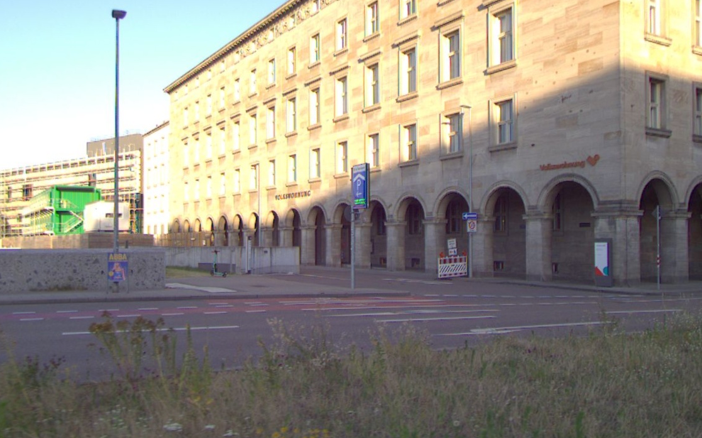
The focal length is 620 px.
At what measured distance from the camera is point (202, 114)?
64693 millimetres

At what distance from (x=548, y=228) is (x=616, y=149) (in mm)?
7432

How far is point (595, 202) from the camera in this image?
27.1m

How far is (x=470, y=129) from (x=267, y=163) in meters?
23.6

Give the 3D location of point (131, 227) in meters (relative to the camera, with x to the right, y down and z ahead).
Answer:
(-20.88, 0.81, 57.24)

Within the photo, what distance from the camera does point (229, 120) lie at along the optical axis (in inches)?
2312

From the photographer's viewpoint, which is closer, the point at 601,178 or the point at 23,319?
the point at 23,319

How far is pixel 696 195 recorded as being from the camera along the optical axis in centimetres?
3106

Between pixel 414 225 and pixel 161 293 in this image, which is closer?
pixel 161 293

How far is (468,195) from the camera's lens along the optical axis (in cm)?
3296

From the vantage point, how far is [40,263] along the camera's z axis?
21.0 meters

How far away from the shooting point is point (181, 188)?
229ft

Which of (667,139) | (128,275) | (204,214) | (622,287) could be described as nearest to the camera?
(128,275)

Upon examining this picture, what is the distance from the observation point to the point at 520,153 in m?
30.4

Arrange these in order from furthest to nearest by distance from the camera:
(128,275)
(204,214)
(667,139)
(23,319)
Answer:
(204,214), (667,139), (128,275), (23,319)

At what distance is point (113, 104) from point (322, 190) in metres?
26.1

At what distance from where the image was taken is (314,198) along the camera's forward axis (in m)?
45.7

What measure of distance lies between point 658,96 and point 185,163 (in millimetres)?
51637

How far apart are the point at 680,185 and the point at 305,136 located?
25881 millimetres

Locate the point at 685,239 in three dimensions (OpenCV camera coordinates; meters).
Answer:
(18.31, 1.13, 35.71)

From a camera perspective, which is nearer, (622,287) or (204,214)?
(622,287)

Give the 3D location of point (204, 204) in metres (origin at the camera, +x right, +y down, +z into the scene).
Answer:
(-15.46, -1.45, 63.97)

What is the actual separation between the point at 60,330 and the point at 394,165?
96.4ft
